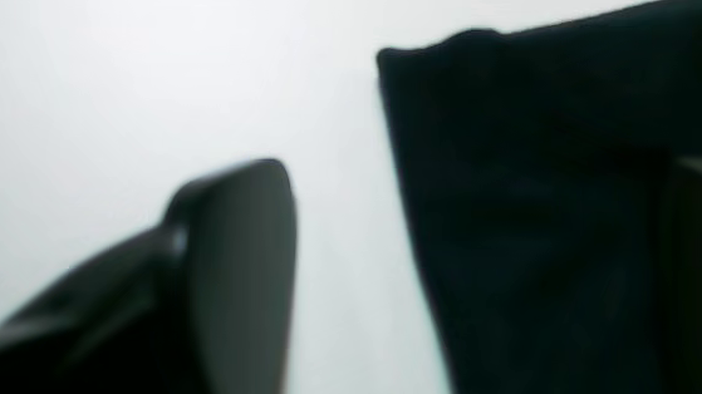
I want to know how far the shirt at column 622, row 289 is from the camera.
Answer: 4.4 inches
I want to know how far the point at column 433, row 365 is from the camera.
Answer: 4.6 inches
I want to know how far the point at column 127, row 40 is from the camera.
Answer: 5.1 inches
I want to know how far the point at column 18, row 114 is from the camera.
Answer: 5.0 inches
I want to know how far the point at column 437, row 348 is from the camera.
Answer: 4.6 inches
